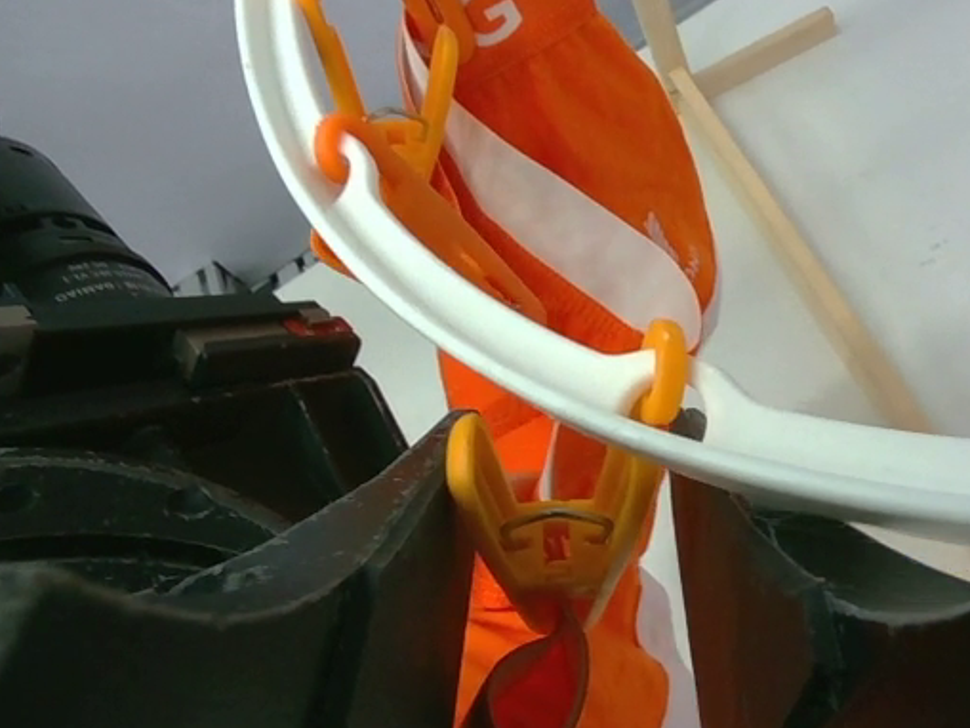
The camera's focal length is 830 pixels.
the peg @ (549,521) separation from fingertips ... 0.9 inches.
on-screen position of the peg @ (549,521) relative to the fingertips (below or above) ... Below.
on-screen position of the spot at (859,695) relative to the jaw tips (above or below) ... Below.
